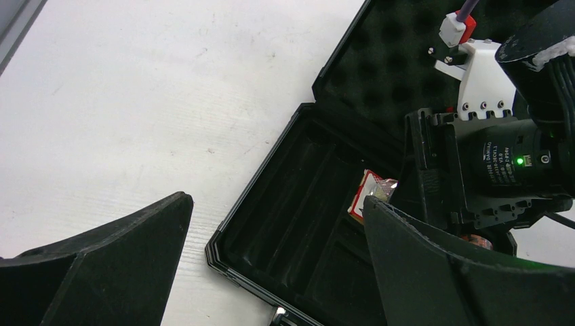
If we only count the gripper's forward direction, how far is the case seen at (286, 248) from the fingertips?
approx. 0.049 metres
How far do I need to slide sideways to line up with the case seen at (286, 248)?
0.005 metres right
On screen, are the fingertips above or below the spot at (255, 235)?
above
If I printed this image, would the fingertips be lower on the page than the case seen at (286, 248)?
no
